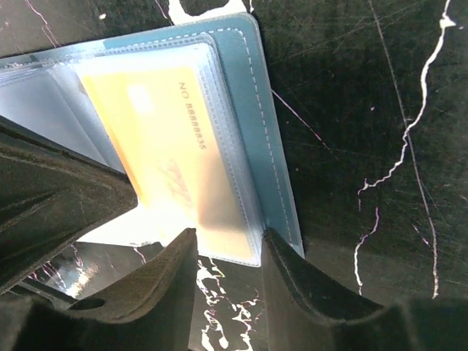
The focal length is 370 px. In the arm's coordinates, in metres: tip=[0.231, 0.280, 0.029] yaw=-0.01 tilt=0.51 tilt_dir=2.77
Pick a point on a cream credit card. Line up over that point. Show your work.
Cream credit card: at (148, 103)
Where the gripper would land: (234, 225)
Offset right in the image ≈ -0.035 m
Offset up in the image ≈ 0.047 m
Image right, in the arm's axes = (cos(yaw), sin(yaw)) = (cos(-0.01), sin(-0.01)) = (1.000, -0.010)
Image up, in the arm's axes = (-sin(yaw), cos(yaw)) = (0.010, 1.000)
Move = offset right · image right + offset up · image up = -0.035 · (1.000, -0.010) + 0.047 · (0.010, 1.000) = (-0.035, 0.047) m
Target = tip + move = (0.231, 0.280) + (-0.035, 0.047) = (0.196, 0.327) m
Length of the move = √((-0.035)² + 0.047²) = 0.059 m
Lined up before moving (within 0.02 m)? 0.059 ≥ 0.02, so no
